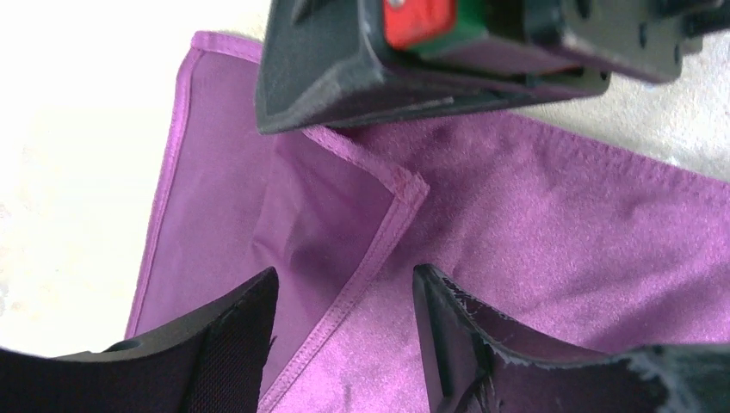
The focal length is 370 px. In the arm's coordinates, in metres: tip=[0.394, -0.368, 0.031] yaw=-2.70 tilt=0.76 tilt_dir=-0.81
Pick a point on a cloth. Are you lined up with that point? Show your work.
Cloth: pixel (576, 231)
Where the gripper would land, going straight down: (360, 264)
Gap right in the picture: about 0.083 m
Gap up in the picture: about 0.019 m
Picture right, in the arm's axes = (cos(yaw), sin(yaw)) = (cos(-2.70), sin(-2.70)) = (-0.904, -0.427)
Picture up, in the arm's axes = (-sin(yaw), cos(yaw)) = (0.427, -0.904)
Move = gap right * picture right + gap up * picture up = 0.083 * (-0.904, -0.427) + 0.019 * (0.427, -0.904) = (-0.067, -0.053) m
New position = tip + move = (0.394, -0.368) + (-0.067, -0.053) = (0.327, -0.421) m
Length of the move = sqrt((-0.067)^2 + (-0.053)^2) = 0.085 m
Lined up (within 0.02 m)? 0.085 >= 0.02, so no
